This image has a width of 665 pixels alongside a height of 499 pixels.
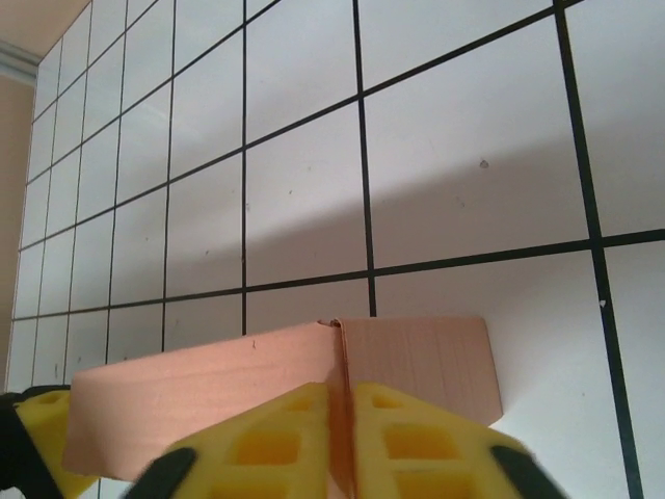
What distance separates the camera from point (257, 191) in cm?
27.6

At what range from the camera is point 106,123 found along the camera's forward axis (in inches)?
17.69

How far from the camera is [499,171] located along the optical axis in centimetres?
17.7

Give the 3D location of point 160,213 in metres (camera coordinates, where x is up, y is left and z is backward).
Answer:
(0.035, 0.148, -0.352)

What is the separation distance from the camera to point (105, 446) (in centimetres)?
15.5

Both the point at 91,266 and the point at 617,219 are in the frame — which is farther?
the point at 91,266

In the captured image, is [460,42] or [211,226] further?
[211,226]

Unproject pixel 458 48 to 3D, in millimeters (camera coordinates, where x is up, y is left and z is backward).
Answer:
(98, -61, -195)

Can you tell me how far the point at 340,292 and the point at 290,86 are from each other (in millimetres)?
141

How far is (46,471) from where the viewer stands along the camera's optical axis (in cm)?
20.3

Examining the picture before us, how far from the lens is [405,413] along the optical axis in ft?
0.243

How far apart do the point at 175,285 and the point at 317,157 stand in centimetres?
16.3

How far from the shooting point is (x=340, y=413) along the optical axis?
3.46 inches

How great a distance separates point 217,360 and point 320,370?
37 millimetres

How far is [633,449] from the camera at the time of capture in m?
0.138
